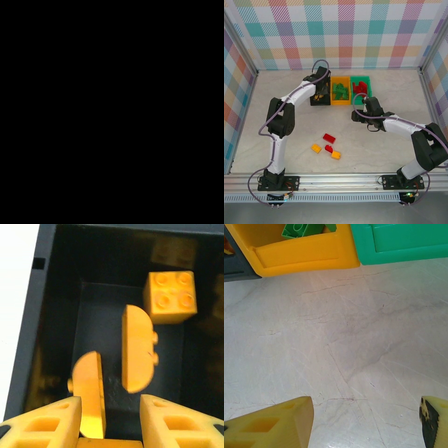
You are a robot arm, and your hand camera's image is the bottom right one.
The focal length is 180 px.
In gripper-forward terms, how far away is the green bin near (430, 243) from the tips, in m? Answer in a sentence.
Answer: The forward offset of the green bin near (430, 243) from the gripper's fingertips along the approach axis is 0.072 metres.
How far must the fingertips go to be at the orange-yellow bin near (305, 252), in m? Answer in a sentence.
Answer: The orange-yellow bin near (305, 252) lies roughly 0.144 metres from the fingertips.
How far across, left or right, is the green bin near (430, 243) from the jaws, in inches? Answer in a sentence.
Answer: The TCP must translate sideways to align with the green bin near (430, 243), by 1.8 inches right.
